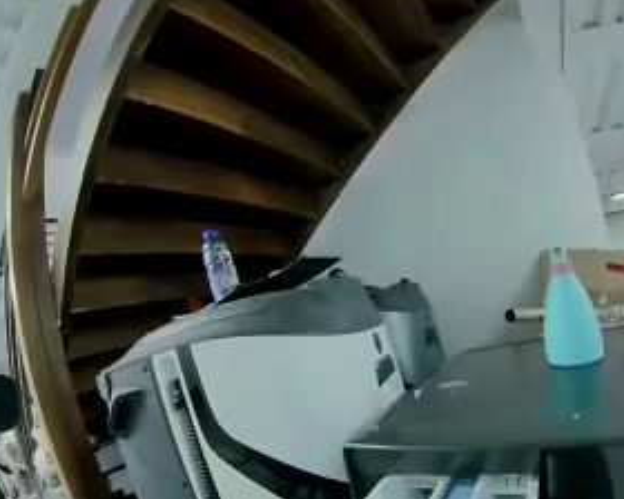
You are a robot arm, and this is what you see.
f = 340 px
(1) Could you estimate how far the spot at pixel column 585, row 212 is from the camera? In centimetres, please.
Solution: Looks like 138.3 centimetres.
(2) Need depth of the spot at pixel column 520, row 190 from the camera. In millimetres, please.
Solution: Approximately 1529 millimetres.
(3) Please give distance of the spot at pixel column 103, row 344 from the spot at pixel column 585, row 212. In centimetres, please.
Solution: Straight line: 242.7 centimetres.
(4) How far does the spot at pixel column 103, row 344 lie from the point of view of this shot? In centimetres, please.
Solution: Somewhere near 150.7 centimetres.
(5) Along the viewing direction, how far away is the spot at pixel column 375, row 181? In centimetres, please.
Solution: 190.9 centimetres.
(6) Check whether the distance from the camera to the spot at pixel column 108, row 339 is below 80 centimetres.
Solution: no
